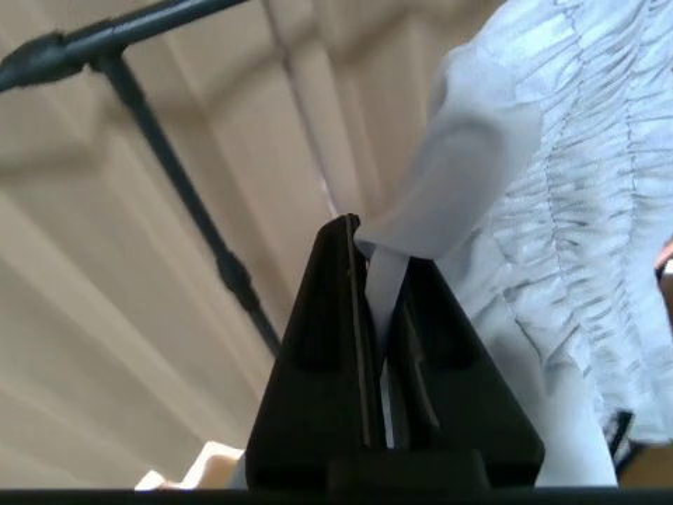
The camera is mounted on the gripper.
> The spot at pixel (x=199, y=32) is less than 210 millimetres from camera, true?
No
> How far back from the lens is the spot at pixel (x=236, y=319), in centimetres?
81.5 centimetres
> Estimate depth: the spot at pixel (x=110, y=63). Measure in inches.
13.4 inches
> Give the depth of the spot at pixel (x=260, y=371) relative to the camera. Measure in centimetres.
98.1 centimetres
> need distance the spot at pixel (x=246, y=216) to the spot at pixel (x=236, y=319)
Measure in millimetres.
212 millimetres
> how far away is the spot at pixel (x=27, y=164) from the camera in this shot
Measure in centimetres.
52.3 centimetres
